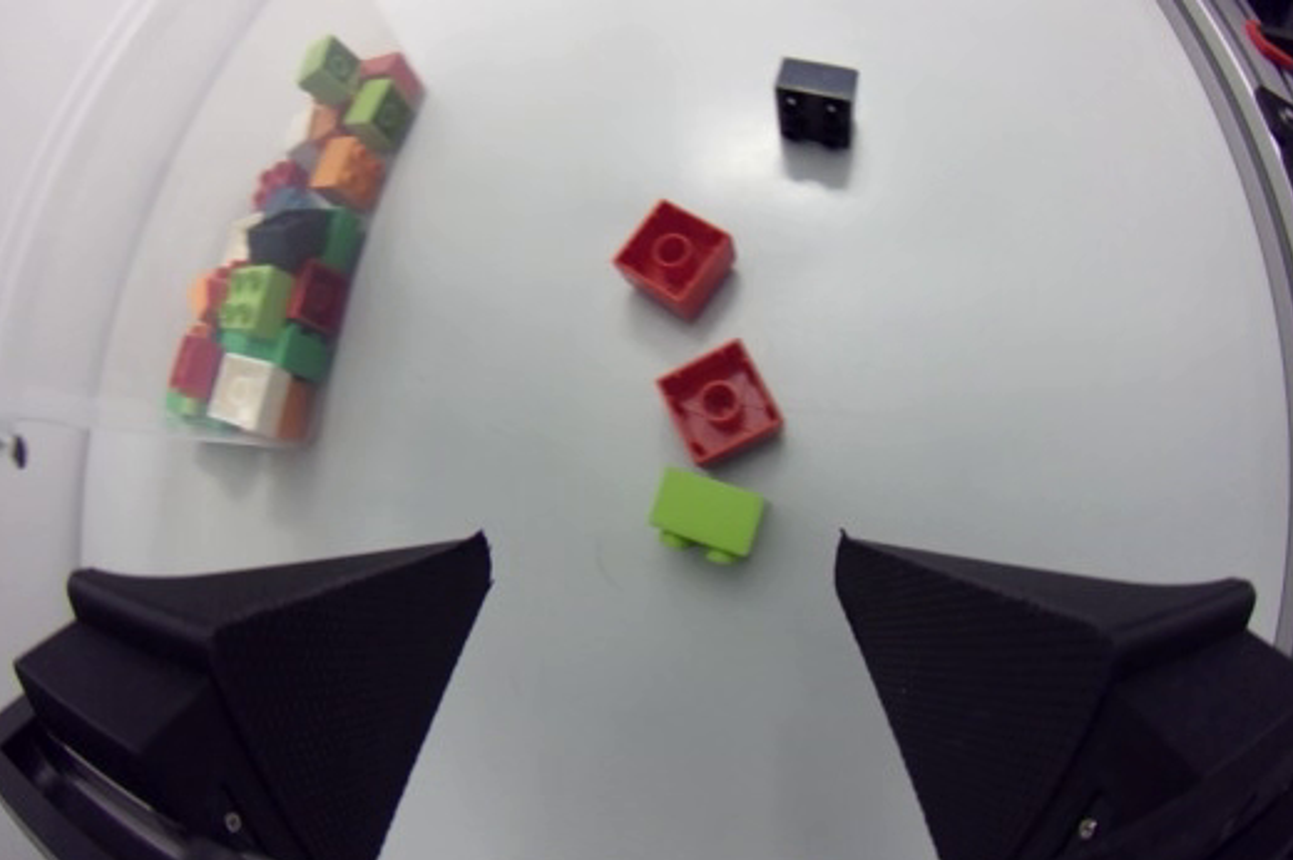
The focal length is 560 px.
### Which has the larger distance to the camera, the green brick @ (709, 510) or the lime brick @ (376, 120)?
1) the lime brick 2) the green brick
1) the lime brick

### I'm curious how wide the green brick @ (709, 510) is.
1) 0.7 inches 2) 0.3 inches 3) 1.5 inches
1) 0.7 inches

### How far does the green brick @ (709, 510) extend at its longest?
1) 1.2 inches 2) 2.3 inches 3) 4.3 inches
1) 1.2 inches

